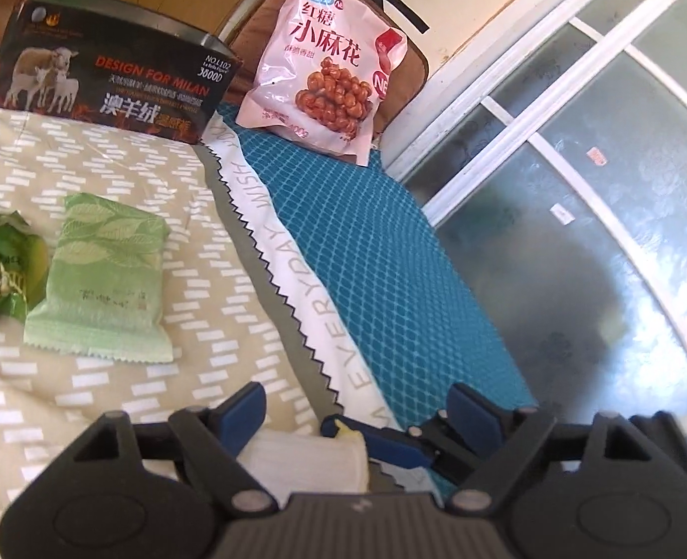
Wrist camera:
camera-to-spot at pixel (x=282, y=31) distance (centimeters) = 35.8
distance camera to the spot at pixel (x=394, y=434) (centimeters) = 17.4
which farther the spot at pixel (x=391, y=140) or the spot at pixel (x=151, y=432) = spot at pixel (x=391, y=140)
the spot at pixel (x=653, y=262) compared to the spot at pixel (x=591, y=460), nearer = spot at pixel (x=591, y=460)
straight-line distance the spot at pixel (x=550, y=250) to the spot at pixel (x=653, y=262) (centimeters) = 17.6
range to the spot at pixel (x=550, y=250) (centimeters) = 52.4
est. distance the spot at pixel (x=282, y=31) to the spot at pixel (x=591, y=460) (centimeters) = 46.0
